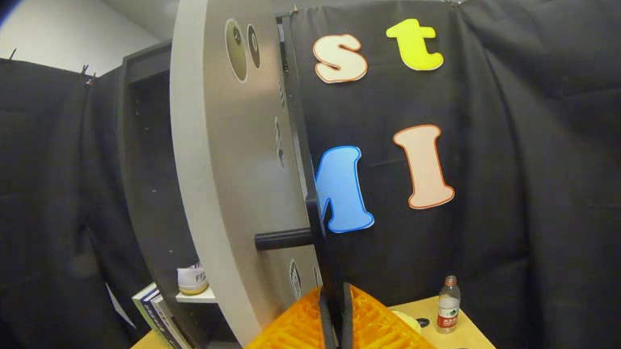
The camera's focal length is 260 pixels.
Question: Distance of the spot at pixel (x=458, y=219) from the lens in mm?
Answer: About 811 mm from the camera.

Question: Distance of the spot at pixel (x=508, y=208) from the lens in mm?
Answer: About 737 mm from the camera.

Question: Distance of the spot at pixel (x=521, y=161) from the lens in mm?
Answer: About 697 mm from the camera.

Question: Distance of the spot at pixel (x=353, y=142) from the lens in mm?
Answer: About 861 mm from the camera.

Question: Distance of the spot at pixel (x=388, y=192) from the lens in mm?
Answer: About 849 mm from the camera.

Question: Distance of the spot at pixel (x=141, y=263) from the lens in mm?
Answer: About 733 mm from the camera.

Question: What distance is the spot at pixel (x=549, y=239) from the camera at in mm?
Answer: I'd estimate 583 mm.

